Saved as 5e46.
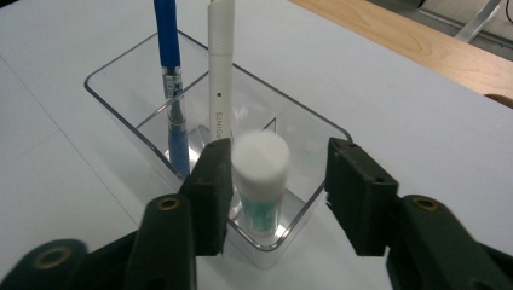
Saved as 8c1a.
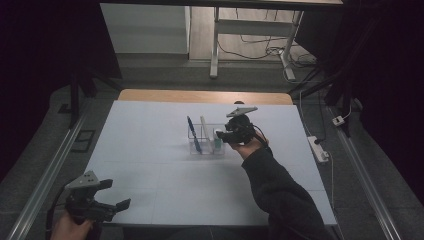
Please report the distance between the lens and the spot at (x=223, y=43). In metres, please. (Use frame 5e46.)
0.13 m

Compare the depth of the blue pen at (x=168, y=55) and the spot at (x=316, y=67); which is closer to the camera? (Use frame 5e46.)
the blue pen at (x=168, y=55)

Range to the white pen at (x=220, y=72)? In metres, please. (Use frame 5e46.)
0.14 m

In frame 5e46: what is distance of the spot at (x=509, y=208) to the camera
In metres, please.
0.20 m

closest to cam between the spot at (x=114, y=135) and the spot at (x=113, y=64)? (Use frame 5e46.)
the spot at (x=113, y=64)

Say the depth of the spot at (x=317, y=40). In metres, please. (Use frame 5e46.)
0.30 m

